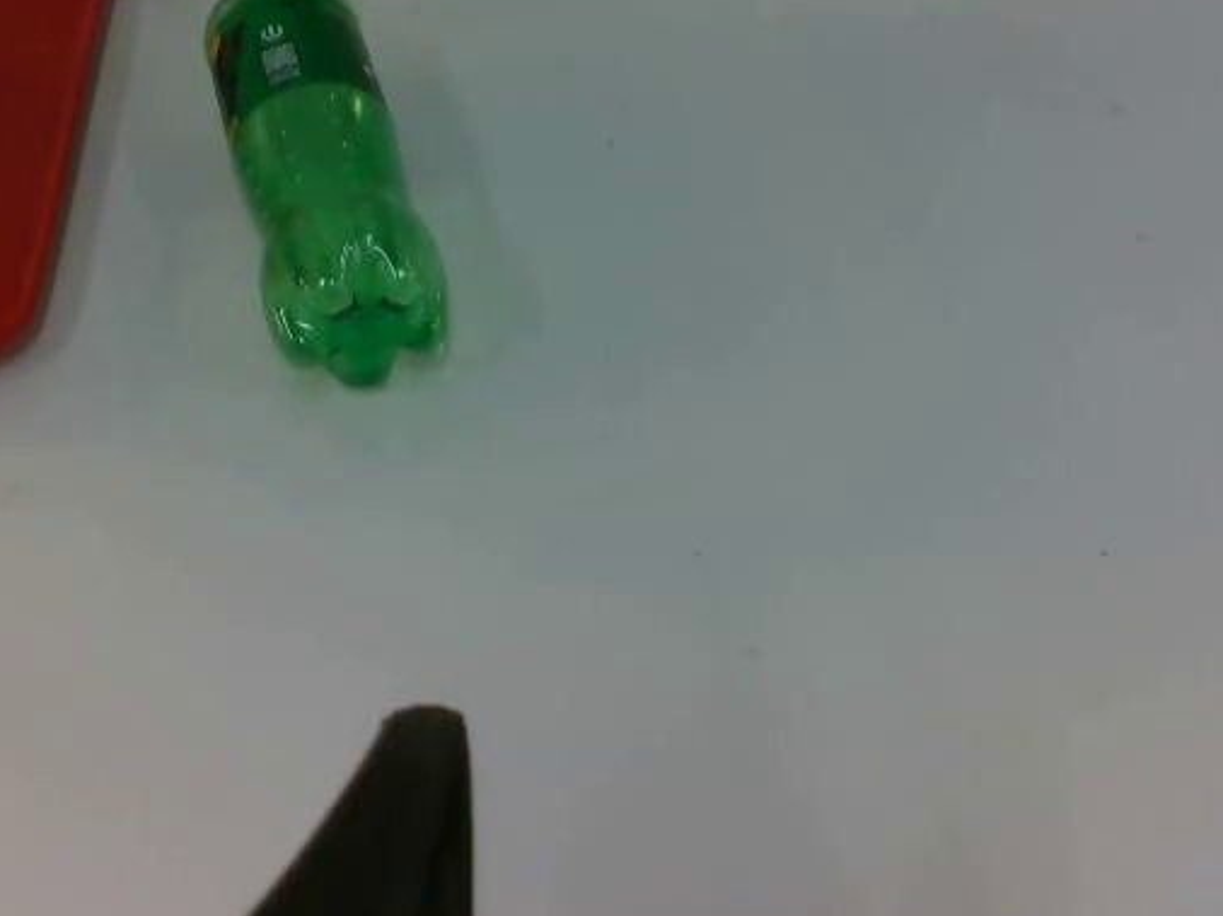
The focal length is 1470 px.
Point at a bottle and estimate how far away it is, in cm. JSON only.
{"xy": [351, 259], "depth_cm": 47.6}
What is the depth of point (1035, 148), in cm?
57.8
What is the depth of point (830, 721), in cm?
42.2
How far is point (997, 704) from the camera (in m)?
0.426
